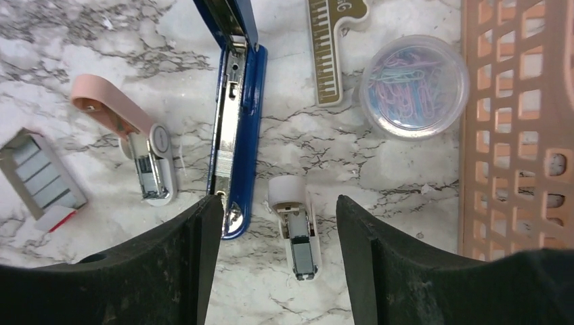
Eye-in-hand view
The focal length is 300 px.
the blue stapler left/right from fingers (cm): left: 2.8
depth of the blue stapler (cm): 15.7
